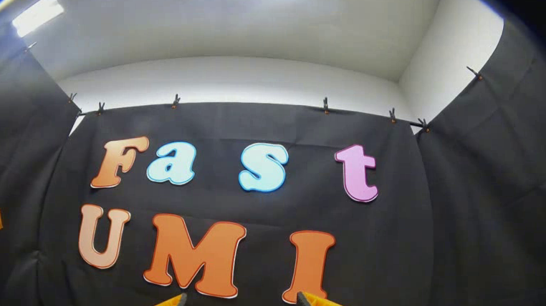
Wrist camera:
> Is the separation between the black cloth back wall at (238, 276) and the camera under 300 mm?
no
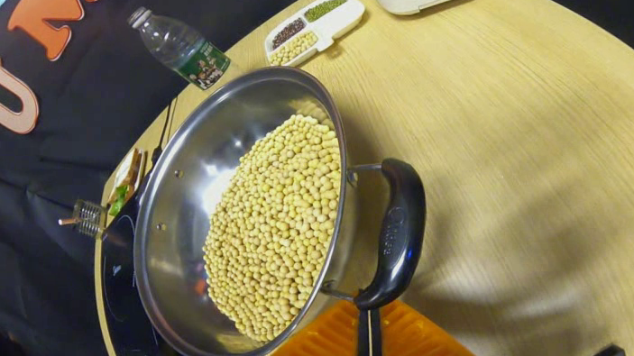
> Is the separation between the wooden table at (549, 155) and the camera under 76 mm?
no
